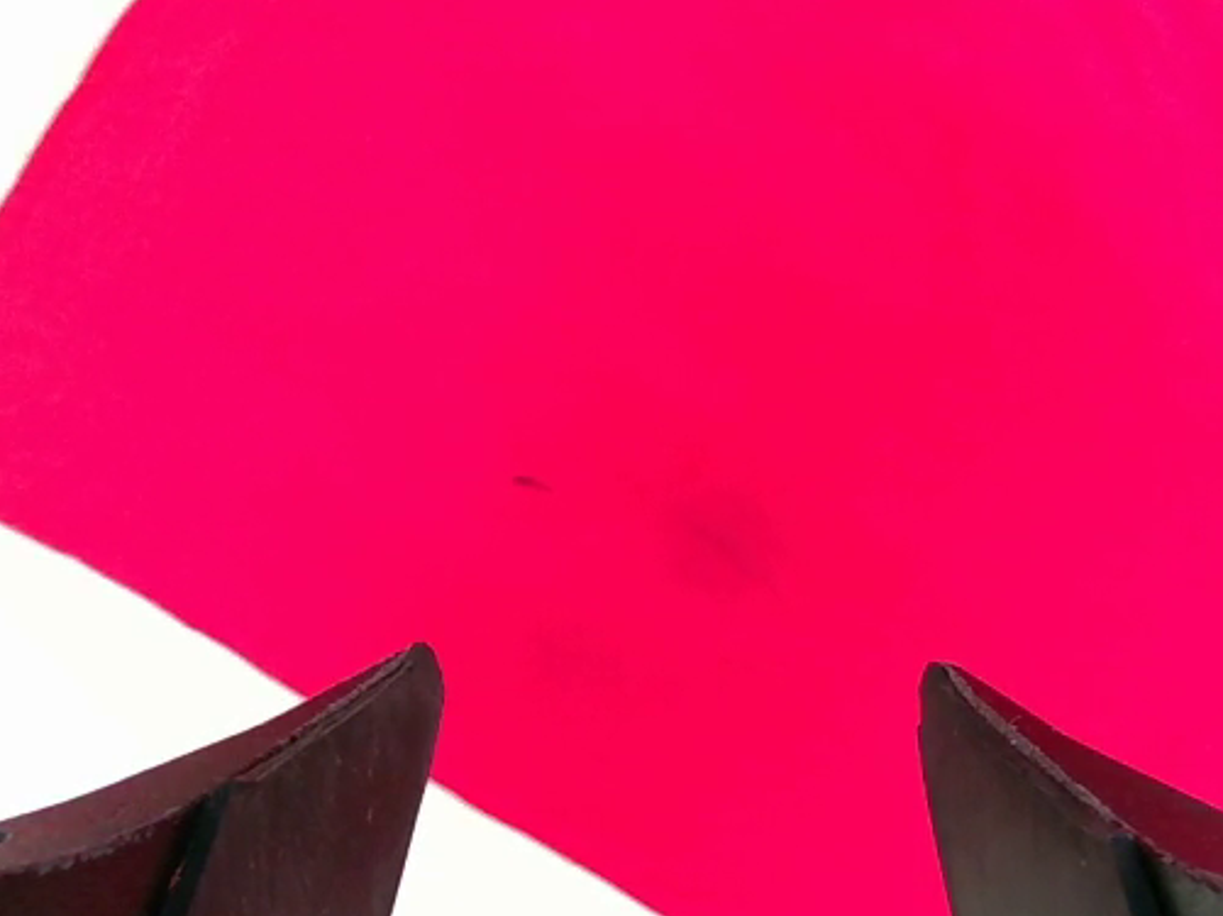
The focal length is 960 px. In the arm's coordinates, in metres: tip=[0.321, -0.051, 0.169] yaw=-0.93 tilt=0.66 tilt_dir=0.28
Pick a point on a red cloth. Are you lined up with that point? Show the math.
Red cloth: pixel (714, 352)
Going straight down, the gripper lands at: (565, 490)
Error right in the picture ≈ 0.046 m
Error up in the picture ≈ 0.042 m
Picture right, in the arm's axes = (cos(yaw), sin(yaw)) = (cos(-0.93), sin(-0.93)) = (0.598, -0.802)
Picture up, in the arm's axes = (-sin(yaw), cos(yaw)) = (0.802, 0.598)
Move = error right × picture right + error up × picture up = 0.046 × (0.598, -0.802) + 0.042 × (0.802, 0.598) = (0.061, -0.012) m
New position = tip + move = (0.321, -0.051) + (0.061, -0.012) = (0.382, -0.063) m
Distance to move = √(0.061² + (-0.012)²) = 0.062 m
Lined up (within 0.02 m)? 0.062 ≥ 0.02, so no
